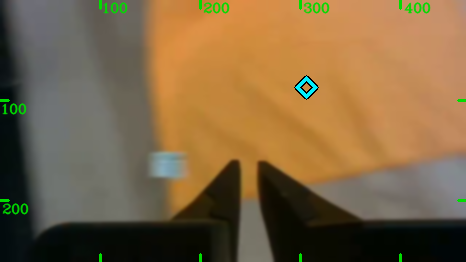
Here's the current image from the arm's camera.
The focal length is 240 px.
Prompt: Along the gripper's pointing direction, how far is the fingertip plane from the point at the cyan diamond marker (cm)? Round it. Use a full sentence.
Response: Along the tool axis, the point at the cyan diamond marker sits beyond the tool tip by 14 cm.

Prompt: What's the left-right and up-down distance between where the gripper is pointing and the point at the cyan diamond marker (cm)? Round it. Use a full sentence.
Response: Relative to where the gripper currently aims, the point at the cyan diamond marker lies 6 cm to the right and 1 cm up.

